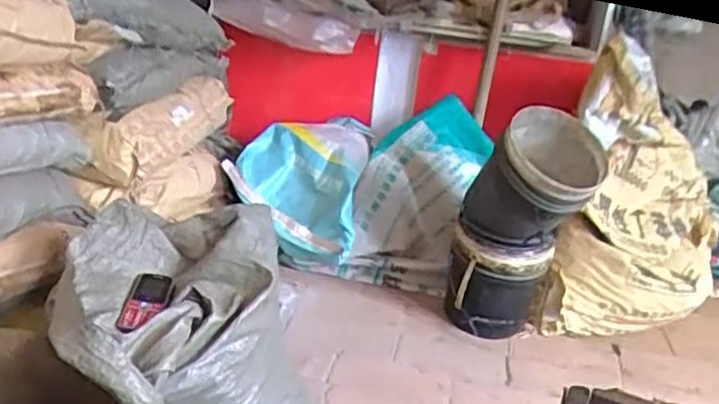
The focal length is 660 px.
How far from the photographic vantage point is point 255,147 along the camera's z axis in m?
1.59

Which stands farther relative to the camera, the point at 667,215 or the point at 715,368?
the point at 667,215

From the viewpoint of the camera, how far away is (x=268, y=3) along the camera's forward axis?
143.8cm

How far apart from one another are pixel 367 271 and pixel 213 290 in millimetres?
725

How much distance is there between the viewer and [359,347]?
149.5 cm

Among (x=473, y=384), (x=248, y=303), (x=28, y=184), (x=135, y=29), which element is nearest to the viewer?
(x=248, y=303)

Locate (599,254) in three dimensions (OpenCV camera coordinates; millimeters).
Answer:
(549, 120, 1510)

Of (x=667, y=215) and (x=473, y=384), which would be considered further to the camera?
(x=667, y=215)

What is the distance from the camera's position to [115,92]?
115.7cm

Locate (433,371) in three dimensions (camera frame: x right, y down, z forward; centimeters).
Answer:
(15.3, 35.1, 136.9)

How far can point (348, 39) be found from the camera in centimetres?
149.7

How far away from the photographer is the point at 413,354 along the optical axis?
143.7cm

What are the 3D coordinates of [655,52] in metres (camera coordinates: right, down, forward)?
(0.837, -0.422, 1.859)

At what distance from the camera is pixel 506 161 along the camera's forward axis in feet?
4.02

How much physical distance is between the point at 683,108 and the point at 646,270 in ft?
2.24

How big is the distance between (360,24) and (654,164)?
2.765ft

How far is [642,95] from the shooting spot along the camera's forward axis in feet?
5.34

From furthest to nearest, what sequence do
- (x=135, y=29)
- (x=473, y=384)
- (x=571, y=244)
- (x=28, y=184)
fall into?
(x=571, y=244) → (x=473, y=384) → (x=135, y=29) → (x=28, y=184)

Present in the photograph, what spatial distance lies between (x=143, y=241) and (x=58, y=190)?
250mm

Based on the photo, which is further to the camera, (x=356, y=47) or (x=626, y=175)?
(x=626, y=175)

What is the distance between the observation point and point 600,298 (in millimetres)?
1527

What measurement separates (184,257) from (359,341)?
23.27 inches

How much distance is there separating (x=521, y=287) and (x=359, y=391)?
443 millimetres
